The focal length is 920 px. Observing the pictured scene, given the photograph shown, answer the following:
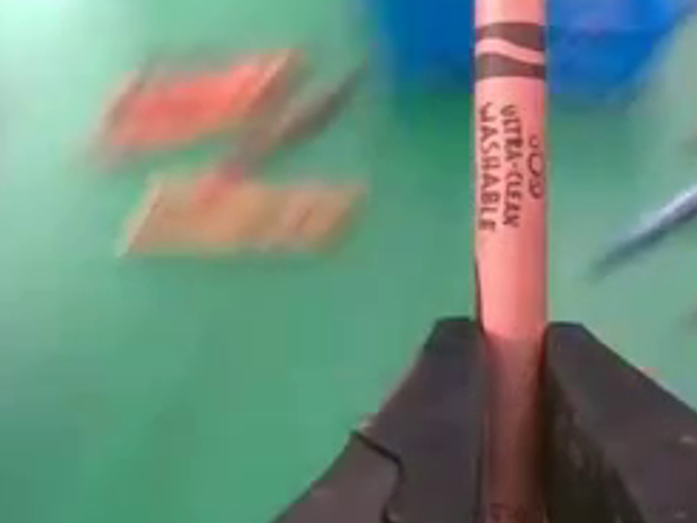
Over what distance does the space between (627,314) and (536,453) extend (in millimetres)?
273

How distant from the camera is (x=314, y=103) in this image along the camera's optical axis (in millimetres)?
448

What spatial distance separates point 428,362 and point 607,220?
310mm

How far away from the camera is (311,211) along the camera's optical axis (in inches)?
15.69

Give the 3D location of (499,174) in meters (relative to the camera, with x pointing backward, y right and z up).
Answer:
(-0.099, 0.016, 0.009)

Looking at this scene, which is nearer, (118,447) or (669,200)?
(118,447)

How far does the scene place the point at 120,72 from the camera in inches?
18.75

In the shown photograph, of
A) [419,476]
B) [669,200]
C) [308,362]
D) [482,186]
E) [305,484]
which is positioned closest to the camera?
[419,476]

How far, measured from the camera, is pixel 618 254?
37.1 centimetres

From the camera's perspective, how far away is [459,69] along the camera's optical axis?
447mm

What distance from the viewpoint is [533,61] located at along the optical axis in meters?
0.098

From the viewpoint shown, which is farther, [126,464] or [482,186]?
[126,464]

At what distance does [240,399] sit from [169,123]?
6.34 inches

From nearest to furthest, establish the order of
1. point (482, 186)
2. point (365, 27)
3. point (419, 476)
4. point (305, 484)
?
point (419, 476)
point (482, 186)
point (305, 484)
point (365, 27)

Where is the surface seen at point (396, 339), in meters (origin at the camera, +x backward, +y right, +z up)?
(-0.354, 0.019, -0.029)

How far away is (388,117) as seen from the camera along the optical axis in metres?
0.439

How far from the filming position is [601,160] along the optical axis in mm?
409

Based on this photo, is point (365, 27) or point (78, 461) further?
point (365, 27)

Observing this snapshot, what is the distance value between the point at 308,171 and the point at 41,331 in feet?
0.425

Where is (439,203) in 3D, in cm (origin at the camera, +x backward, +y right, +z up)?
(-39.9, 4.0, 2.6)

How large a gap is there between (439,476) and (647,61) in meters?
0.387

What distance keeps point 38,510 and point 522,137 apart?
0.271 metres

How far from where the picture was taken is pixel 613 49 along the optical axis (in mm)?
416
